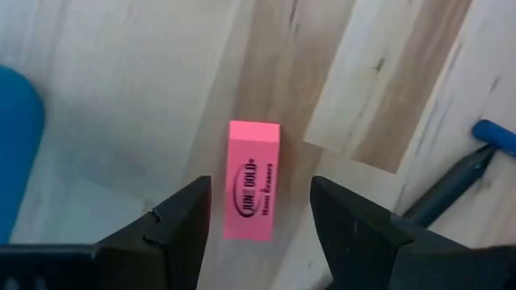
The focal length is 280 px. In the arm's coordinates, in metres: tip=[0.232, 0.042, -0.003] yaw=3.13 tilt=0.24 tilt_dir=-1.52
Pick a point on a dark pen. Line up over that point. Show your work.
Dark pen: pixel (451, 184)
Where the gripper would land: (265, 187)
Offset right in the picture ~ 0.078 m
Offset up in the picture ~ 0.000 m
Picture right, in the arm's axes = (cos(yaw), sin(yaw)) = (cos(3.13), sin(3.13)) = (-1.000, 0.012)
Picture up, in the arm's axes = (-sin(yaw), cos(yaw)) = (-0.012, -1.000)
Move = offset right * picture right + offset up * picture up = 0.078 * (-1.000, 0.012) + 0.000 * (-0.012, -1.000) = (-0.078, 0.001) m
Goal = tip + move = (0.232, 0.042) + (-0.078, 0.001) = (0.154, 0.043) m
Distance to move = sqrt((-0.078)**2 + 0.001**2) = 0.078 m
Lined up already (within 0.02 m)? 0.078 >= 0.02, so no
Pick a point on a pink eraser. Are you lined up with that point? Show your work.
Pink eraser: pixel (253, 181)
Where the gripper would land: (265, 187)
Offset right in the picture ~ -0.005 m
Offset up in the picture ~ 0.003 m
Picture right, in the arm's axes = (cos(yaw), sin(yaw)) = (cos(3.13), sin(3.13)) = (-1.000, 0.012)
Picture up, in the arm's axes = (-sin(yaw), cos(yaw)) = (-0.012, -1.000)
Move = offset right * picture right + offset up * picture up = -0.005 * (-1.000, 0.012) + 0.003 * (-0.012, -1.000) = (0.005, -0.003) m
Goal = tip + move = (0.232, 0.042) + (0.005, -0.003) = (0.237, 0.039) m
Distance to move = sqrt(0.005**2 + (-0.003)**2) = 0.006 m
Lined up (within 0.02 m)? 0.006 < 0.02, so yes
